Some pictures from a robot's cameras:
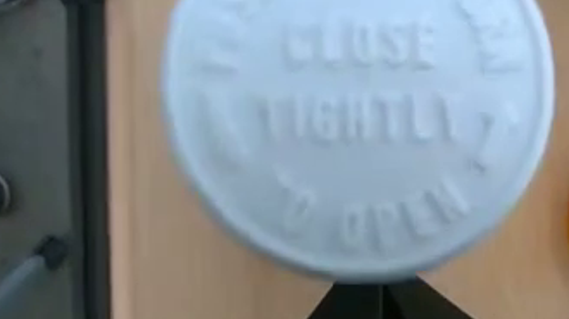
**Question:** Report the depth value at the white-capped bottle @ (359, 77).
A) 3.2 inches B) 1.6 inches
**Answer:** A

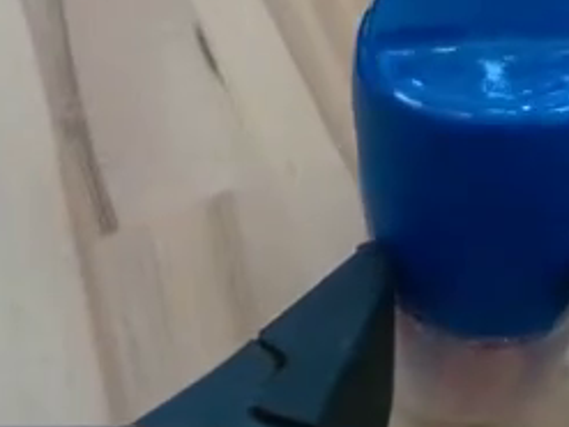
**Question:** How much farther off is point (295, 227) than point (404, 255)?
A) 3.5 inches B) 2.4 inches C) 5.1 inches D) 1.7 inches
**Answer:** A

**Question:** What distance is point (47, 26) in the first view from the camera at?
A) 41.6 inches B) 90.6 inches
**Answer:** A

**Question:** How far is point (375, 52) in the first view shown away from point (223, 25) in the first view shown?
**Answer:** 0.9 inches

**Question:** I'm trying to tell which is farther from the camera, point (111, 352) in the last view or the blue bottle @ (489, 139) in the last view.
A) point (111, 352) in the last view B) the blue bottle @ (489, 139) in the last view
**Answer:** A

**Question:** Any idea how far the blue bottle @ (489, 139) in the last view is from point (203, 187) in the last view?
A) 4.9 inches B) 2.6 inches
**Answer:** A

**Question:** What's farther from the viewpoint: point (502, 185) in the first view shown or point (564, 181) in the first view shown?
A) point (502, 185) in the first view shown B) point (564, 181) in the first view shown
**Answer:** B

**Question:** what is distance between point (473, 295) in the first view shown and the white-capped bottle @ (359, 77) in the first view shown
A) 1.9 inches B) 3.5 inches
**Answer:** B

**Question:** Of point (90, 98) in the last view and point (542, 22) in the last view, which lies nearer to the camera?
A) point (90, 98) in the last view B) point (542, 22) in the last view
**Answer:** B

